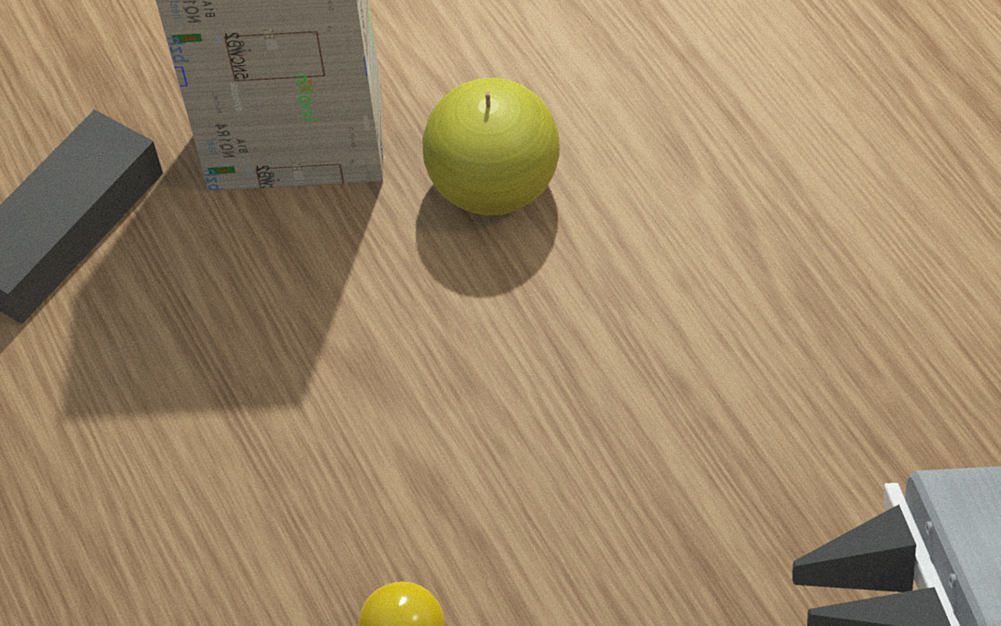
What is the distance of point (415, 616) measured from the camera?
837 millimetres

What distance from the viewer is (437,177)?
3.187 feet

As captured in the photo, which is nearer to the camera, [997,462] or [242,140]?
[997,462]

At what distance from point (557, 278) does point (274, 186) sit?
6.57 inches

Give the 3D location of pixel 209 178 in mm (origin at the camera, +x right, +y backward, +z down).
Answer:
(-158, -1010, -73)

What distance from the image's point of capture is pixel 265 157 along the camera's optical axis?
3.273ft

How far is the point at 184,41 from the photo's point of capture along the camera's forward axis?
0.918m

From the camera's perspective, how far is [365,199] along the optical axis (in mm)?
1014

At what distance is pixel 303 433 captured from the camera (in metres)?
0.934

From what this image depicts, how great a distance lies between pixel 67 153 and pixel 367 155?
0.530 ft

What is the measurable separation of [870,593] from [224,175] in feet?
1.335

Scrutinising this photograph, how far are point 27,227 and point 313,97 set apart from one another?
167 mm

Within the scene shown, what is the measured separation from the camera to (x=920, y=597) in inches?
26.63

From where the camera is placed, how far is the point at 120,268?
39.16 inches

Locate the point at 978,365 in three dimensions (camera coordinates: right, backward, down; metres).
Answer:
(0.242, -0.942, 0.026)

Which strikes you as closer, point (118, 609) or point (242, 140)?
point (118, 609)

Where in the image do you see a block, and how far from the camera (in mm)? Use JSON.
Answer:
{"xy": [69, 208], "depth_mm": 982}
